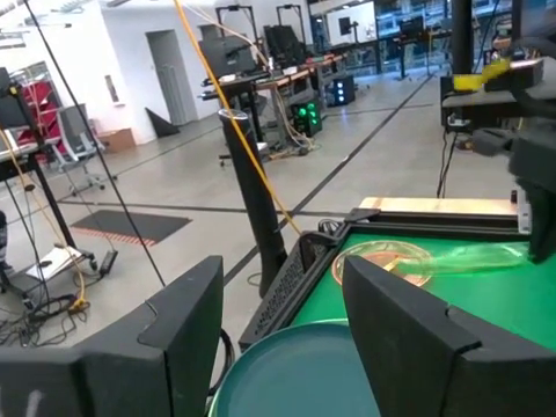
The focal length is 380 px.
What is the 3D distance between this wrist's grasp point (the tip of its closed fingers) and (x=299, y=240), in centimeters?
62.9

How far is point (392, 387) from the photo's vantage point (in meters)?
0.082

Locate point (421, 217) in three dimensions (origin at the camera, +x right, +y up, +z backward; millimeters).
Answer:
(276, -17, -746)

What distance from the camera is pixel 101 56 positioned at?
565.2 centimetres

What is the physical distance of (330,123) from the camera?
5315 mm

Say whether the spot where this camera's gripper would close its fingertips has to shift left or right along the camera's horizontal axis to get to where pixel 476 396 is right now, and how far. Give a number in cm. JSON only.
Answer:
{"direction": "right", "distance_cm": 2.7}

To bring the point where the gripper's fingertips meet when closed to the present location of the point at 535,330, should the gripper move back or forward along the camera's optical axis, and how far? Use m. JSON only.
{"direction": "forward", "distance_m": 0.347}

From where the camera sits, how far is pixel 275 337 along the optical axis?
0.445 m

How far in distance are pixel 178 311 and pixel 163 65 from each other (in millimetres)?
6823

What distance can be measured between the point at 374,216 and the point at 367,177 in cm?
263.5

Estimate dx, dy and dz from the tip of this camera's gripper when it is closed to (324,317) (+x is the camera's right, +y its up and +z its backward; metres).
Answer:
(0.064, -0.138, -0.435)

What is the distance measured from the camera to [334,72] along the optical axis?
222.37 inches

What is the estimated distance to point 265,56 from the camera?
442.1 cm

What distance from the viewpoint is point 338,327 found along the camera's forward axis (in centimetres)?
44.1

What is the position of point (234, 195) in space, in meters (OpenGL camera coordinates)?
(-0.424, 0.128, -3.606)

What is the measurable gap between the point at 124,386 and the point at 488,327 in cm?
6.0

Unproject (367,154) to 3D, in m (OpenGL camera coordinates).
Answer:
(0.907, 0.548, -3.900)

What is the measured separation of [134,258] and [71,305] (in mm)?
611

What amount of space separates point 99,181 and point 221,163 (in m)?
1.698

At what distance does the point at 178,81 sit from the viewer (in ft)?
20.811

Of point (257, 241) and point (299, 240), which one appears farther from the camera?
point (257, 241)

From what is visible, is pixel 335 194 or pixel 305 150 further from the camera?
pixel 305 150

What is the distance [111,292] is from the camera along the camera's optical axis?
95.05 inches

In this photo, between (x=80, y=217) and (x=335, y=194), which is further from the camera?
(x=80, y=217)

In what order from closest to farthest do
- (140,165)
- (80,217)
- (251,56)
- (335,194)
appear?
1. (335,194)
2. (80,217)
3. (251,56)
4. (140,165)

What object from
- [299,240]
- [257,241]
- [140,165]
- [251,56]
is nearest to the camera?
[299,240]

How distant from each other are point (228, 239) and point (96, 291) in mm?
983
